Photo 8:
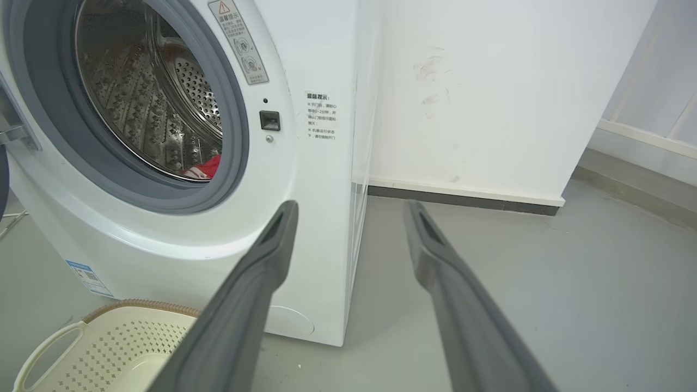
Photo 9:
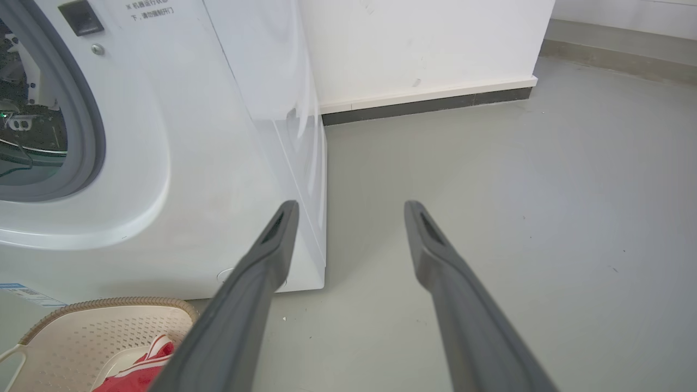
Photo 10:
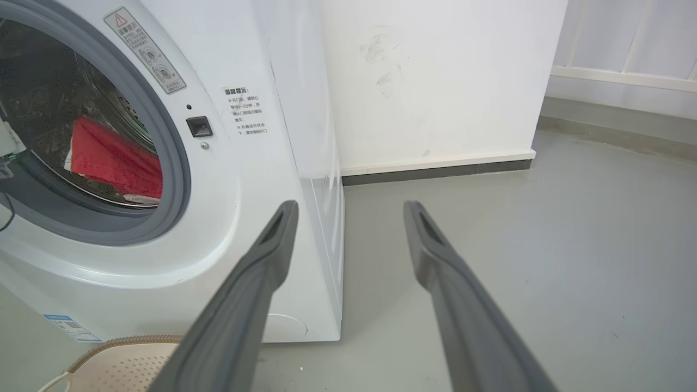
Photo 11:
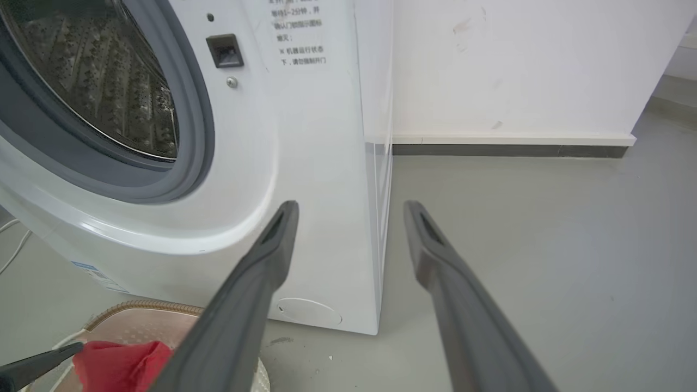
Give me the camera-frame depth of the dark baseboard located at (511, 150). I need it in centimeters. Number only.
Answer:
81.5
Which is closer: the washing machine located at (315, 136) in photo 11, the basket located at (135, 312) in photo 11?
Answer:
washing machine
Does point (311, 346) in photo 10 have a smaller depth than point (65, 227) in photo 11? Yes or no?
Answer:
No
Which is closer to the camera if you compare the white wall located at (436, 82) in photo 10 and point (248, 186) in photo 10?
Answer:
point (248, 186) in photo 10
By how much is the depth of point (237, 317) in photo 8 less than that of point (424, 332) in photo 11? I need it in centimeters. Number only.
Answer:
42.2
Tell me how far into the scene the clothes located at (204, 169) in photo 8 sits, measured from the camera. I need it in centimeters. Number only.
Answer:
57.5
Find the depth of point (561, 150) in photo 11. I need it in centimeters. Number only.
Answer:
78.0
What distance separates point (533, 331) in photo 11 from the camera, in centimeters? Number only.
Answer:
46.2
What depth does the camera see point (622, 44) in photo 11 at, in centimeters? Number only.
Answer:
58.0
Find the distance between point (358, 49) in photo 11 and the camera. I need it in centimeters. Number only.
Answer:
16.6
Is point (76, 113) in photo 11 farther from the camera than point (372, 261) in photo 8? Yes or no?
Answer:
No
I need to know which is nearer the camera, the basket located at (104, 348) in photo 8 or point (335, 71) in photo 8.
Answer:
point (335, 71) in photo 8
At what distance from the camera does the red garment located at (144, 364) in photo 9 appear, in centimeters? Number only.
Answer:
39.4
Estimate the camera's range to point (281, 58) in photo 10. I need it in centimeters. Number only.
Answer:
28.1
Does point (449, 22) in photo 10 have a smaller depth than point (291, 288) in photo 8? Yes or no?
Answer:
No
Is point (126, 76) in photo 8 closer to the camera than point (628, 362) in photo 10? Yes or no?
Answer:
No
